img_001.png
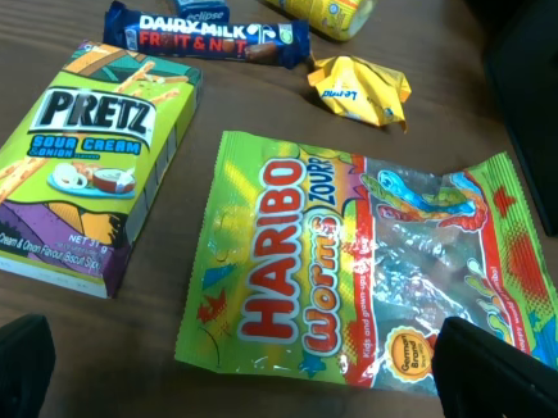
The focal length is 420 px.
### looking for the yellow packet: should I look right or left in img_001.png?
Right

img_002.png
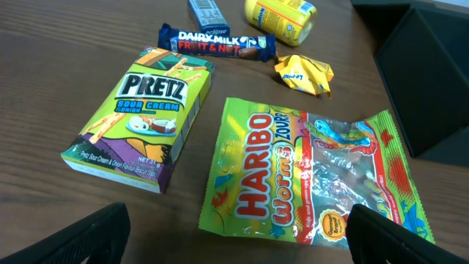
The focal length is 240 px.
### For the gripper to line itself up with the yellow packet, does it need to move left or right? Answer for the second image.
Right

